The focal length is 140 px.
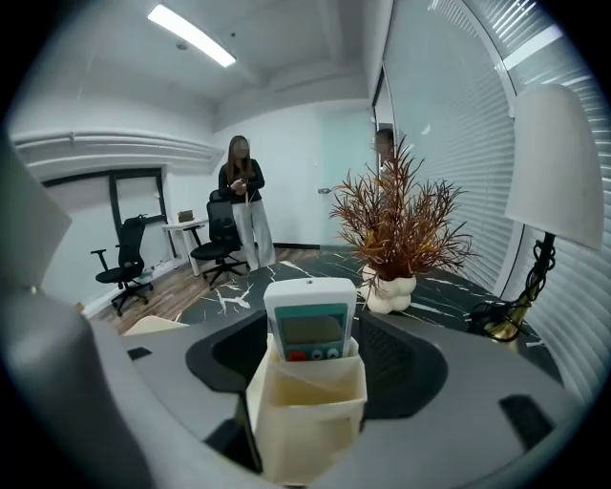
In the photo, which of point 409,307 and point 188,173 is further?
point 188,173

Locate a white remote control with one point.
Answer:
(310,320)

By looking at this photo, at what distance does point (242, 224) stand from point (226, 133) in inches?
92.60

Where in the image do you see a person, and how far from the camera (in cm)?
[244, 210], 152.1 cm

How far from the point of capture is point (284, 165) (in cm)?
223.5

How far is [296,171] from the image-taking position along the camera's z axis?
7.275 ft

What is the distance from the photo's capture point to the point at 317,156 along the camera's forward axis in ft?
6.763

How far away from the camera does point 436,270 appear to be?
1.244 feet

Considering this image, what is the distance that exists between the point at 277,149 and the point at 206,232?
218.1cm

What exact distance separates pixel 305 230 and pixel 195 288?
1878mm

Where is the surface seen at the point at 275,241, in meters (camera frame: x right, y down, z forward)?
(-0.667, -0.037, 2.737)

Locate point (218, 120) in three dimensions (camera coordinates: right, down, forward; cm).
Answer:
(-198.8, -264.6, 224.8)

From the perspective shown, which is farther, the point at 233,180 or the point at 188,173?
the point at 188,173

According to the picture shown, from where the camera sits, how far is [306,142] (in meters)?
2.034

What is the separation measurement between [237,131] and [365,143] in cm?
238.7

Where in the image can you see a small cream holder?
(307, 410)

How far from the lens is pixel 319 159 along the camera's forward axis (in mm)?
2066

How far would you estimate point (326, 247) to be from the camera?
97.71 inches

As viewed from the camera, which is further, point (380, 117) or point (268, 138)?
point (268, 138)

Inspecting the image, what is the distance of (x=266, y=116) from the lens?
203.8 cm
